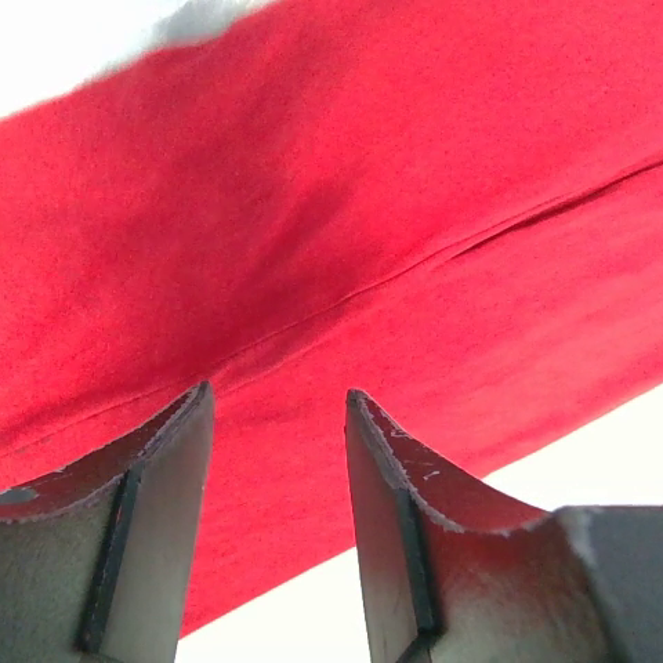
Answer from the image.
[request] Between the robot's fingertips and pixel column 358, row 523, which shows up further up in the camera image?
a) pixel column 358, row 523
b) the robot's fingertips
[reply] b
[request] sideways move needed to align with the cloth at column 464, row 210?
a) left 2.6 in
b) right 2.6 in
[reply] b
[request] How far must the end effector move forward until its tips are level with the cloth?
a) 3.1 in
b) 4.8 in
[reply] a
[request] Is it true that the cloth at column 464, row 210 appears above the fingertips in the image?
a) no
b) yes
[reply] b
